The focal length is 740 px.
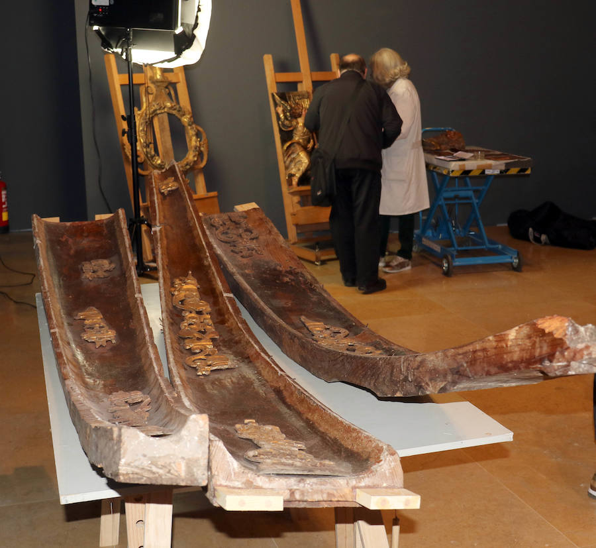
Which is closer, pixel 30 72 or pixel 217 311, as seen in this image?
pixel 217 311

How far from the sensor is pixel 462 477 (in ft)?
10.6

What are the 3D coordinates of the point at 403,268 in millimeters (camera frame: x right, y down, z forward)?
(902, -45, 6348)

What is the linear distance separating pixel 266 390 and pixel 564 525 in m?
1.32

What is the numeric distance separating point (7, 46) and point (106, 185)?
189 centimetres

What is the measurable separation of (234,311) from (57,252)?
40.7 inches

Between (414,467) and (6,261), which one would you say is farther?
(6,261)

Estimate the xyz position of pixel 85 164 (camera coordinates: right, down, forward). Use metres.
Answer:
(-1.89, -0.97, 6.62)

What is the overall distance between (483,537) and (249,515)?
2.95 ft

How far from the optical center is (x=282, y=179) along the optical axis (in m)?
6.52

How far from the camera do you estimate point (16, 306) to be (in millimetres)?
5363

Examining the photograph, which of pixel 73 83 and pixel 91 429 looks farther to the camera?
pixel 73 83

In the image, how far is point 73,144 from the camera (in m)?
7.62

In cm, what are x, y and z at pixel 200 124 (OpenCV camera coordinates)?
(-91, -139, 693)

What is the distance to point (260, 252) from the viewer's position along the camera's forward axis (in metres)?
3.70

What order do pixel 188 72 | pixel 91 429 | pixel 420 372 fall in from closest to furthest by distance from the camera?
pixel 91 429, pixel 420 372, pixel 188 72

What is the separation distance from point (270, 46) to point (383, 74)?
1.62m

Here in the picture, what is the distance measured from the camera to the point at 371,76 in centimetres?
607

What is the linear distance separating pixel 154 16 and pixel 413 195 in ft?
8.09

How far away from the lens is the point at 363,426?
227 centimetres

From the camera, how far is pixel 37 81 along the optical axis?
745 centimetres

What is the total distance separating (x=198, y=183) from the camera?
6.30 metres

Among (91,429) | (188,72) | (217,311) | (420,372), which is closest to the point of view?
(91,429)
